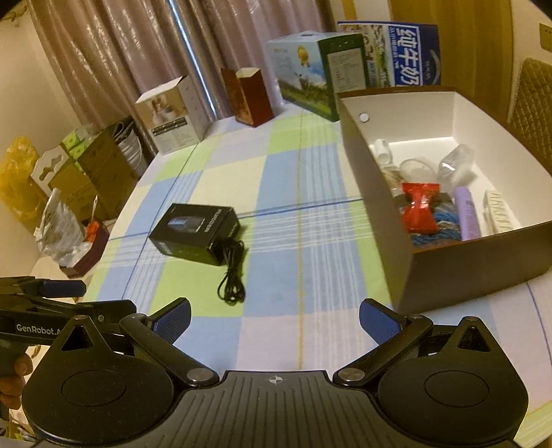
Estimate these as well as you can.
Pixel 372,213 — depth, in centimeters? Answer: 30.3
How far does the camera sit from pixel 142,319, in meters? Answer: 0.085
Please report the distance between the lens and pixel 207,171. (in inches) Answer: 20.9
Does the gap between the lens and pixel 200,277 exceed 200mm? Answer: Yes
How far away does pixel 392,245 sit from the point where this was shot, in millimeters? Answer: 218
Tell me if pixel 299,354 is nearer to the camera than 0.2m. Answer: No
